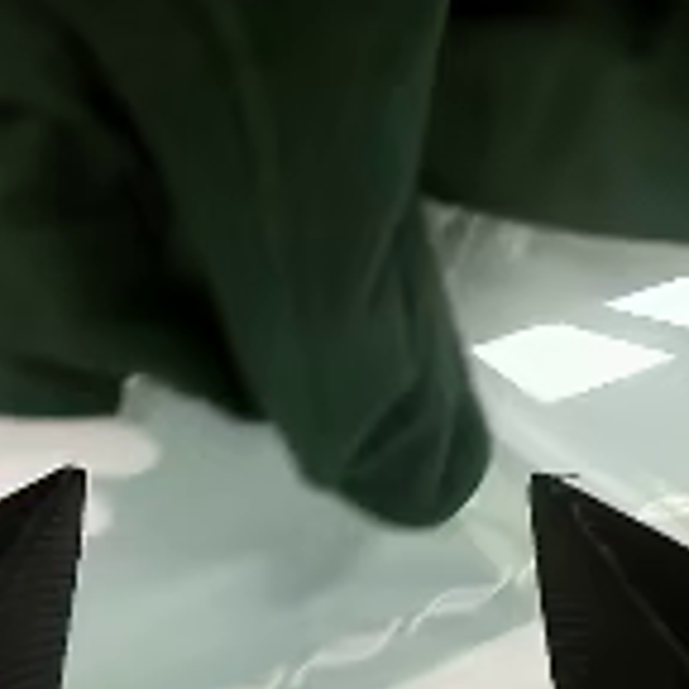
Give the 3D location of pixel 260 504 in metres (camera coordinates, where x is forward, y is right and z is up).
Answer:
(0.283, -0.021, -0.039)

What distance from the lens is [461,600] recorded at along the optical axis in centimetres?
32.1

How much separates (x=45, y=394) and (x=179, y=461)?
4.1 centimetres

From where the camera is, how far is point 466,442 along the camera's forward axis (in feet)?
0.938

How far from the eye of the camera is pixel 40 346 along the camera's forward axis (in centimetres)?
23.2

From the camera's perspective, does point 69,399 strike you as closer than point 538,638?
Yes

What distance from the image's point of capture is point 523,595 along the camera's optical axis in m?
0.329

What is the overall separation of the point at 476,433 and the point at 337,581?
0.054 meters

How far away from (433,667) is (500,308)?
10.6cm

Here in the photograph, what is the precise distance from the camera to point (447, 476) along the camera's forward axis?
0.942 ft

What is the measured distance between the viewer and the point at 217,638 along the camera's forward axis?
0.955ft

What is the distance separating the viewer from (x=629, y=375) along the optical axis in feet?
1.053

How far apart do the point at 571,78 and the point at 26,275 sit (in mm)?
123

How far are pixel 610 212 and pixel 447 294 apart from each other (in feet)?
0.139

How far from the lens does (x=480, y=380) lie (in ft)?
0.981

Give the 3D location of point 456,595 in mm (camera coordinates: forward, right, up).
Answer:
(320, 31, -70)

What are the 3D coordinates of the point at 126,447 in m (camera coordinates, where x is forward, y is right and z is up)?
(0.263, -0.050, -0.024)

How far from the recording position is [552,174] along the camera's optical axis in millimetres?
259

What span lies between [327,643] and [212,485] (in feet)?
0.202
